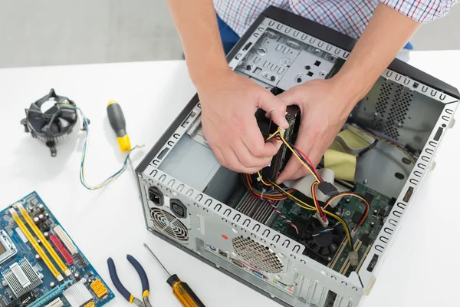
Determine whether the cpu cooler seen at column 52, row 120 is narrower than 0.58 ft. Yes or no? Yes
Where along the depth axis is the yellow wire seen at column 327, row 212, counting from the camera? 4.4 ft
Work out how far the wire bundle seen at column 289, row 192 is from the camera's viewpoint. 4.5 ft
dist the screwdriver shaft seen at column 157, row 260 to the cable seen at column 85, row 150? 0.8 ft
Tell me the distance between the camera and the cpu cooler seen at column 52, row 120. 4.9 ft
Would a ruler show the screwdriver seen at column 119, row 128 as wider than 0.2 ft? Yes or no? No
